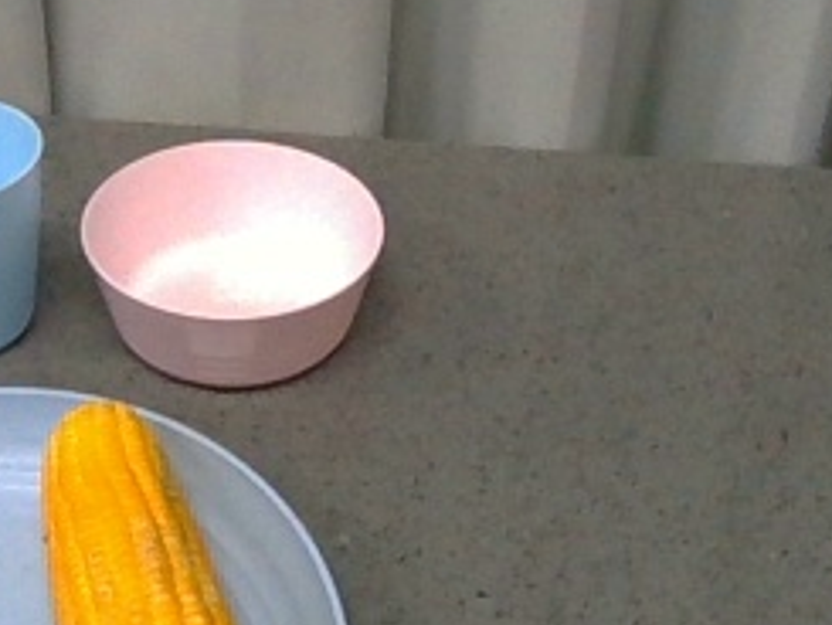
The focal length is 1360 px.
width of the bowl @ x=229, y=246 in scene = 4 inches.
the bowl @ x=229, y=246 depth estimate = 23 inches.
